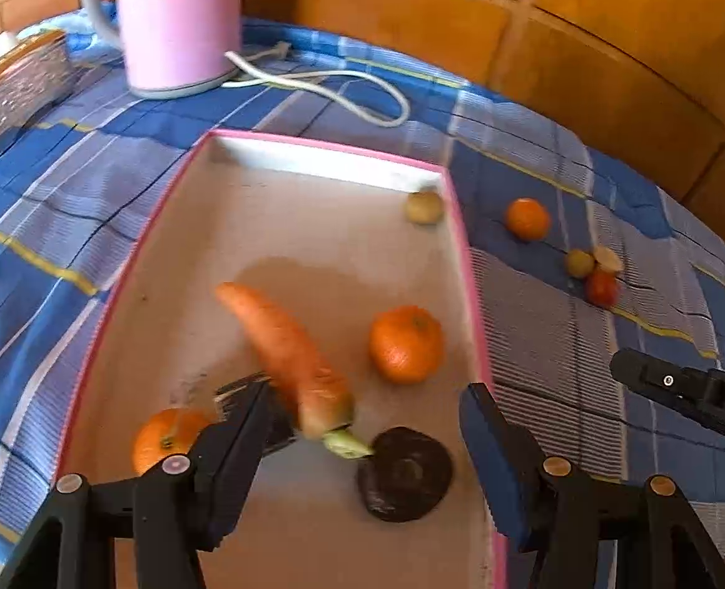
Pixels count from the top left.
Between point (520, 396) and point (75, 74), the one more in the foreground is point (520, 396).
The actual distance between point (89, 366) and point (75, 74) is close to 52.5 centimeters.
Straight-line distance, point (149, 554) to point (616, 454): 25.6 centimeters.
Along the camera's viewing axis, point (308, 360) is 16.4 centimeters out.
From where the picture was taken, point (89, 366) is about 13.9 centimeters away.
Point (616, 454) appears at a camera distance of 19.4 centimeters.
The front-to-back separation from point (149, 554) back to point (575, 40) is 31.7 centimeters.
